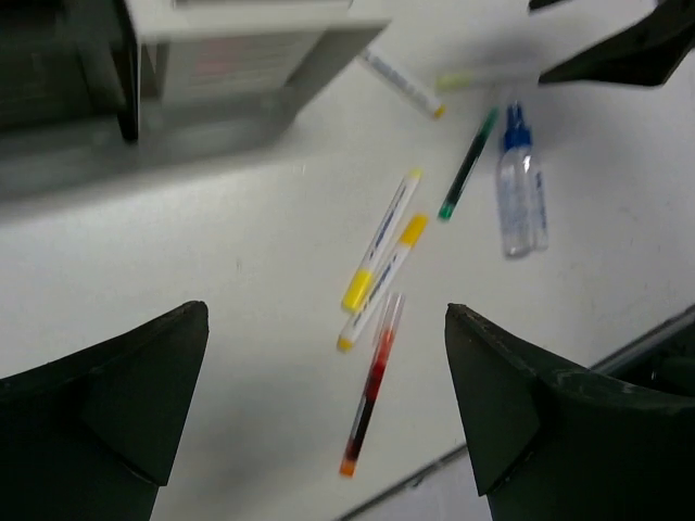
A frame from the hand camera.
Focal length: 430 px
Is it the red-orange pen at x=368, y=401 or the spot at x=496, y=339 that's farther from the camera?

red-orange pen at x=368, y=401

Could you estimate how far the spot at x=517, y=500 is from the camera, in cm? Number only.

8.8

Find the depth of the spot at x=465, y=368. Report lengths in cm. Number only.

12.4

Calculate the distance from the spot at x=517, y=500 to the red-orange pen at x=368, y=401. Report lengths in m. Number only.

0.239

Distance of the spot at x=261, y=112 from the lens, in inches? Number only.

11.5

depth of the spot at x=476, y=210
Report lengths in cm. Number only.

37.1

